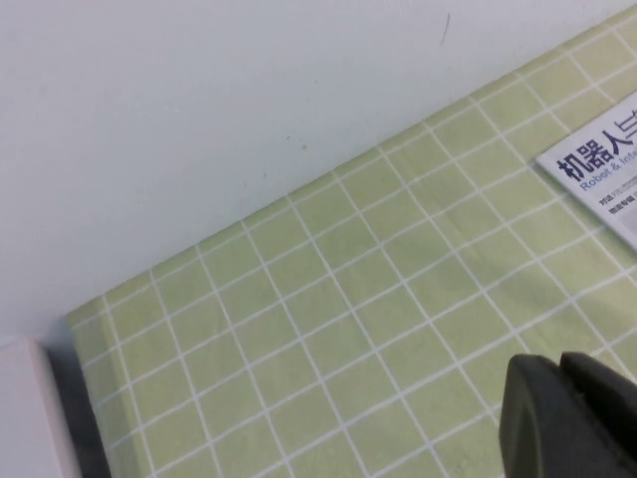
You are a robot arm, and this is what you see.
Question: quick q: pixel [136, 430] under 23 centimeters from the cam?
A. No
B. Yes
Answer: A.

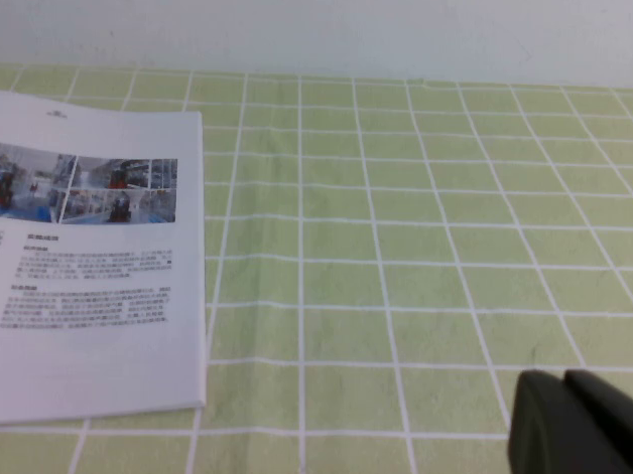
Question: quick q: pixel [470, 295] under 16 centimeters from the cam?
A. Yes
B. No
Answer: B.

